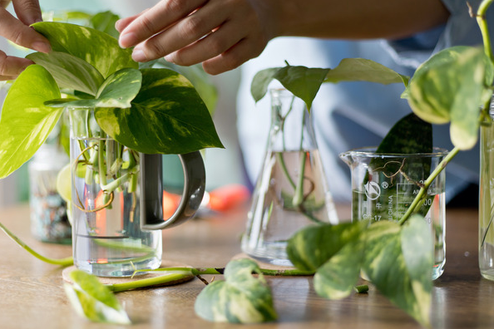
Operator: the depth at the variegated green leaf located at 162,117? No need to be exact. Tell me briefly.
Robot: Its depth is about 25 inches.
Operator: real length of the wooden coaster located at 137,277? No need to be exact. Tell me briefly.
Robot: Probably 4 inches.
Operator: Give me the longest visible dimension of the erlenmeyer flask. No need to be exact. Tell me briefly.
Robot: It's 5 inches long.
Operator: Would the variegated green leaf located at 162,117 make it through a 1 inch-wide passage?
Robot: No.
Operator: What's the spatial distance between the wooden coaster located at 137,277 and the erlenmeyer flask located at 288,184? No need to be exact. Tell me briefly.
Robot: It comes to 6 inches.
